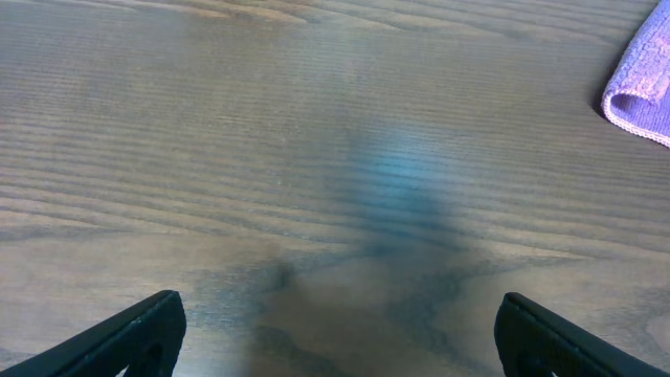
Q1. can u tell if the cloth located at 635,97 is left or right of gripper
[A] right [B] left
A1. A

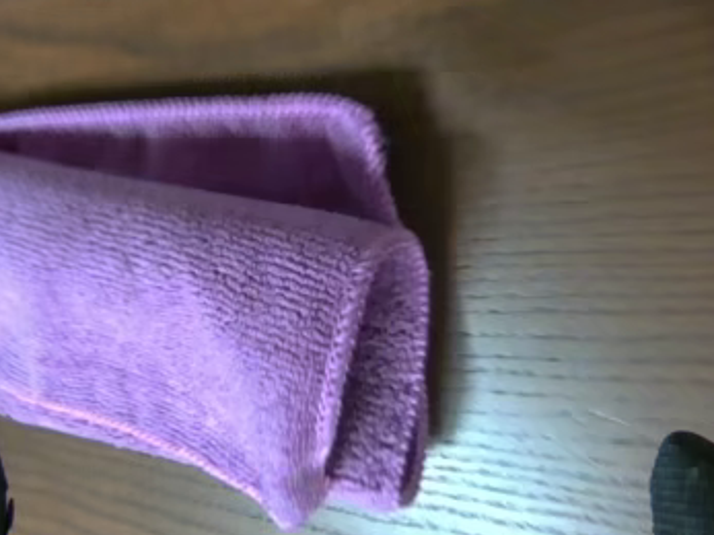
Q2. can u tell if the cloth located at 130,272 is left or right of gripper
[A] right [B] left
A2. B

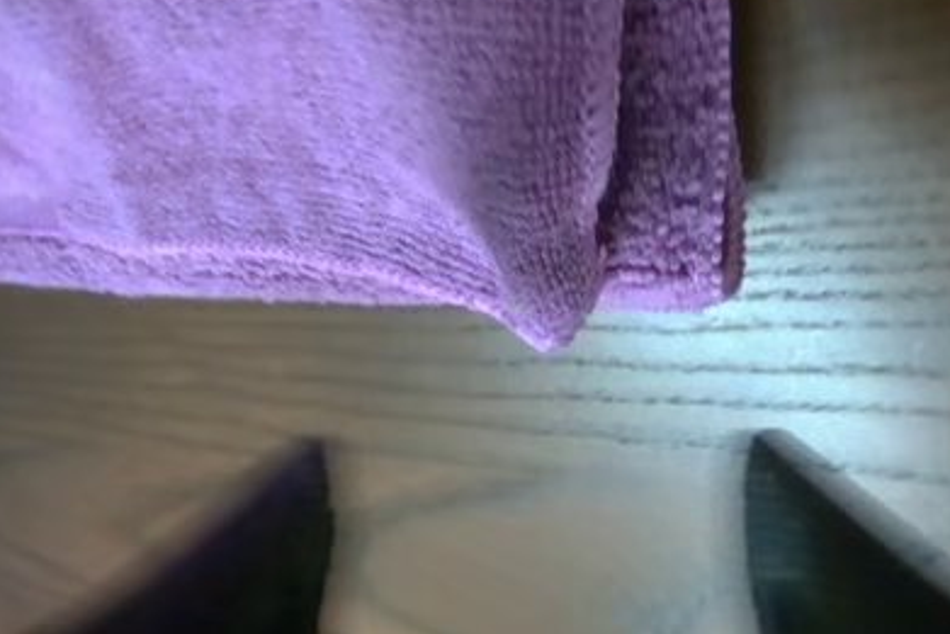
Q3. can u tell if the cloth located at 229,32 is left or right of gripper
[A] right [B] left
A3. B

